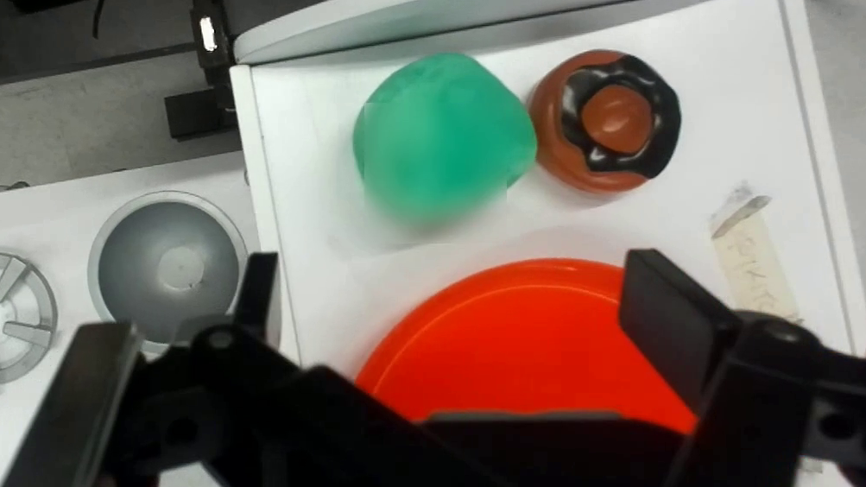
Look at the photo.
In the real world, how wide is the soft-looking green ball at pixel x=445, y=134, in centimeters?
6.3 centimeters.
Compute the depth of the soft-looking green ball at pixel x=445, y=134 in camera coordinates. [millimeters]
219 millimeters.
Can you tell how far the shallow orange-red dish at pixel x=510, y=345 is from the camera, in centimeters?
27.0 centimeters.
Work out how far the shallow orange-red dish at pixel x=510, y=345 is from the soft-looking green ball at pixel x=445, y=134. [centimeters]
10.5 centimeters.
